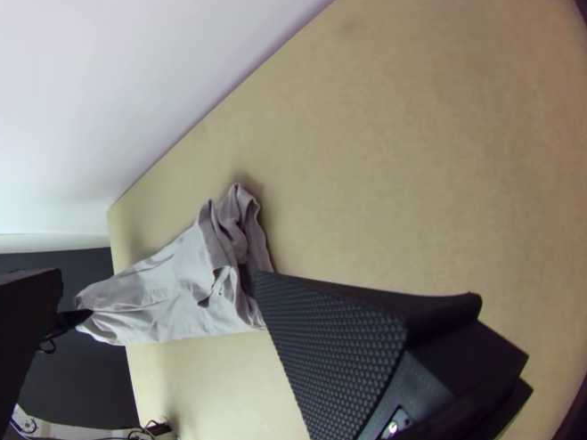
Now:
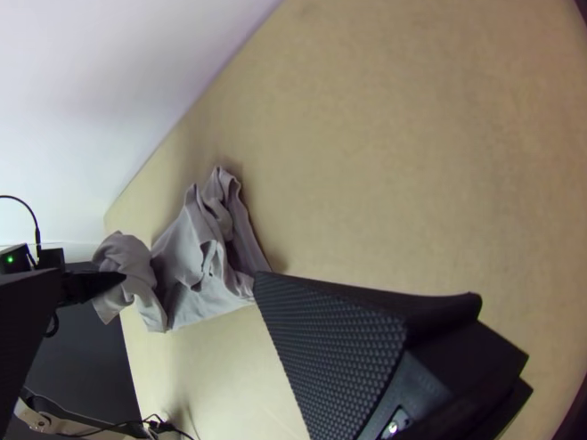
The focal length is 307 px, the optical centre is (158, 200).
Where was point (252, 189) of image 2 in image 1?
[271, 209]
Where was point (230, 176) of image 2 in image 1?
[249, 197]
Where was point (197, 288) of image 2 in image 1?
[204, 303]
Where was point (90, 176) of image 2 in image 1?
[95, 174]
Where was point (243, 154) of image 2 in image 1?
[265, 174]
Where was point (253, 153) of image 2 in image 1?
[276, 175]
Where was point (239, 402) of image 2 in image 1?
[239, 417]
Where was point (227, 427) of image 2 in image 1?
[225, 434]
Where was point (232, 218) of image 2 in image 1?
[247, 241]
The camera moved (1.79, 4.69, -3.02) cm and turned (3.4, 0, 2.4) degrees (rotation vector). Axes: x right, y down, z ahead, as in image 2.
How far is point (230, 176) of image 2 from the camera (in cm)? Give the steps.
Same point in image 1: (249, 197)
Lens distortion: small
Corrected for the turn = (249, 197) rotated by (-3.4, 0, -2.4) degrees = (249, 211)
Parallax in y = 211 - 176 = 35 px
Pixels from centre = 211 - 200 = 11 px
Depth = (focal length * move down - pixels from centre * move ahead) / parallax = (307 * 4.69 - 11 * (-3.02)) / 35 = (1439.83 - (-33.22)) / 35 = 1473.05 / 35 = 42.1 cm
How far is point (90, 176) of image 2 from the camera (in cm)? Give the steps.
Same point in image 1: (95, 174)
Lens distortion: small
Corrected for the turn = (95, 174) rotated by (-3.4, 0, -2.4) degrees = (95, 195)
Parallax in y = 195 - 176 = 19 px
Pixels from centre = 195 - 200 = -5 px
Depth = (focal length * move down - pixels from centre * move ahead) / parallax = (307 * 4.69 - (-5) * (-3.02)) / 19 = (1439.83 - 15.1) / 19 = 1424.73 / 19 = 75.0 cm
